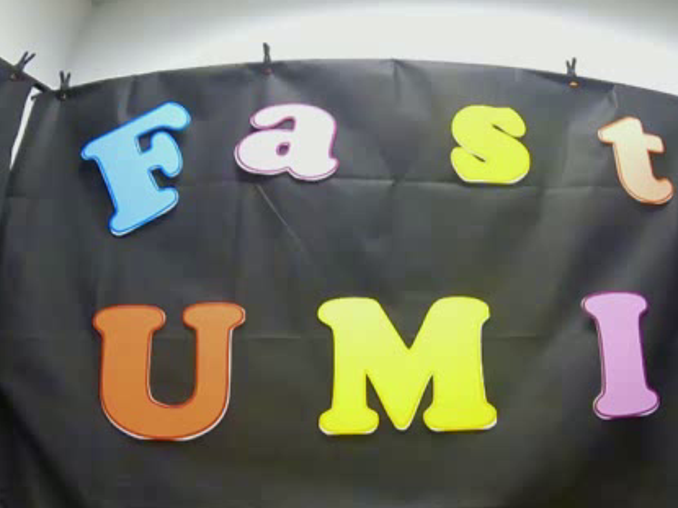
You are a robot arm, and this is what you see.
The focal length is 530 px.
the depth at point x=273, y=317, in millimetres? 950
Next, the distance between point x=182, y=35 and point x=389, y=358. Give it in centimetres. 116.4
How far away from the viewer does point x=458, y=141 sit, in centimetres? 111.0
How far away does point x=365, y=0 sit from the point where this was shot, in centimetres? 141.2
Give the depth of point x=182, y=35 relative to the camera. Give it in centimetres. 133.3
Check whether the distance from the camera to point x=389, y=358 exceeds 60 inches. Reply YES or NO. NO
